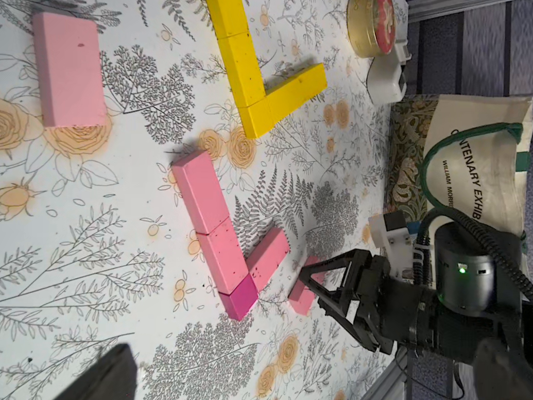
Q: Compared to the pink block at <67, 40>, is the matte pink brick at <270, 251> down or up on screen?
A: down
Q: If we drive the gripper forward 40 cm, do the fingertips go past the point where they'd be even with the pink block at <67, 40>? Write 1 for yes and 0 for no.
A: 1
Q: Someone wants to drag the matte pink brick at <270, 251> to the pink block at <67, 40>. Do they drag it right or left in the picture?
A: left
